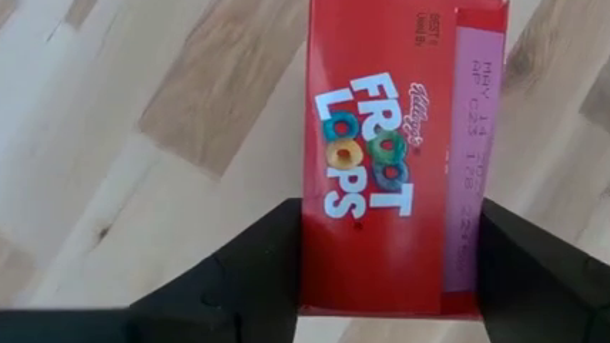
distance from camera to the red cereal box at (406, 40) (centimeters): 9.0
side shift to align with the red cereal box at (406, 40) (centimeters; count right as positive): 0.3
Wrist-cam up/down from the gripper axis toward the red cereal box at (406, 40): up
